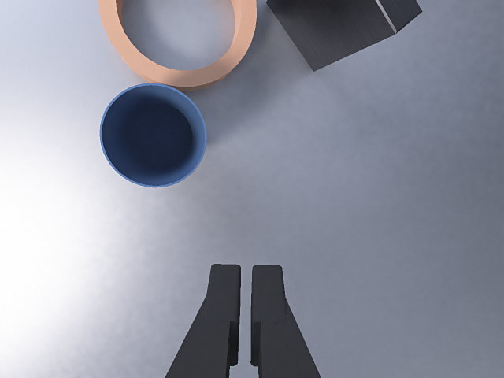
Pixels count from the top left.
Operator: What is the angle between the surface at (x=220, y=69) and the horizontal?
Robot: 0 degrees.
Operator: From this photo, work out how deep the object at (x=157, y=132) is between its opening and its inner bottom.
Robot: 2.6 inches.
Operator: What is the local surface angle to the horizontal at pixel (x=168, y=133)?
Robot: 0 degrees.
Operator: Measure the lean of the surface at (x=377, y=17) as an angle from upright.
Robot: 0 degrees.
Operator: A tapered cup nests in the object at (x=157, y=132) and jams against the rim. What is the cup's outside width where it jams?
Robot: 2.0 inches.
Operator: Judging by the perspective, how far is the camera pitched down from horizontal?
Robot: 75 degrees.
